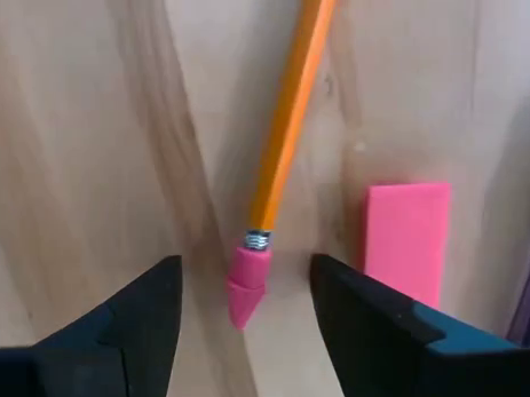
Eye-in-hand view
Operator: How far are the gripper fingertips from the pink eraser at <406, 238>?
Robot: 4 cm
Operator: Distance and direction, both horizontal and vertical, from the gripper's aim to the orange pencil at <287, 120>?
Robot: 1 cm right, then 4 cm up
